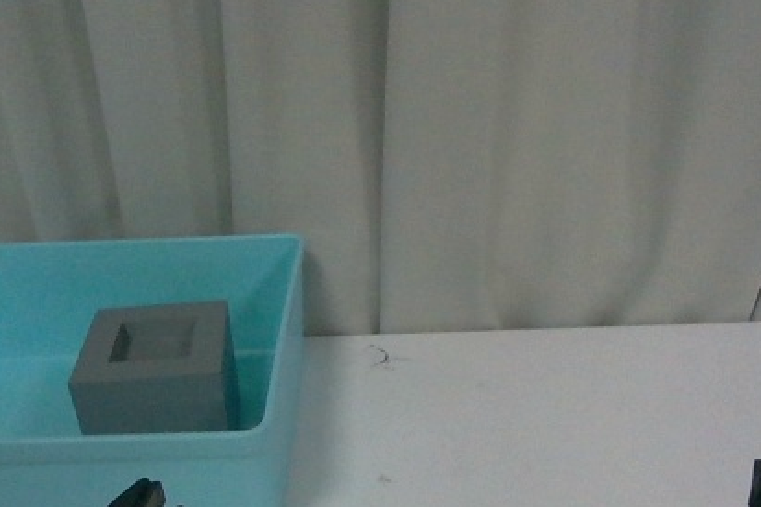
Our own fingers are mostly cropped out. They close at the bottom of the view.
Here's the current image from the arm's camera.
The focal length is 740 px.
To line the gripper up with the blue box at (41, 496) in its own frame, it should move 18.0 cm left and 19.8 cm down.
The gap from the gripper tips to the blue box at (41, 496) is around 33.7 cm.
